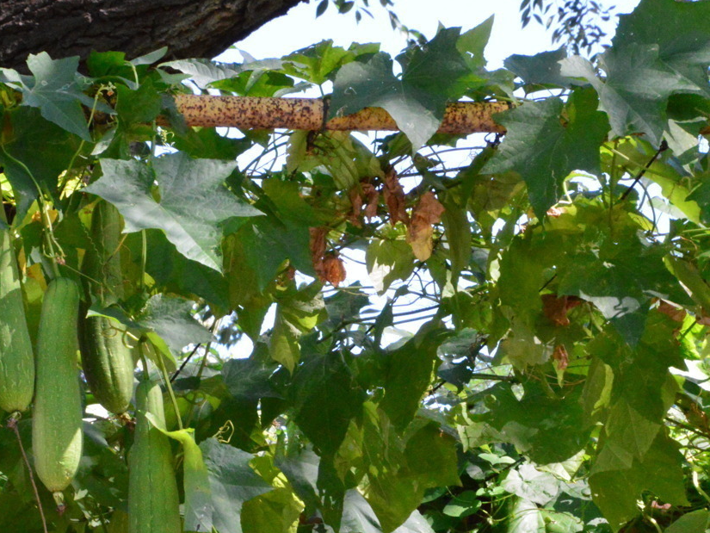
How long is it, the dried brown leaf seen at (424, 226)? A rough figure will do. ~0.1 meters
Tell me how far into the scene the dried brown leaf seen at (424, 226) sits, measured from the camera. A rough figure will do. ~2.1 meters
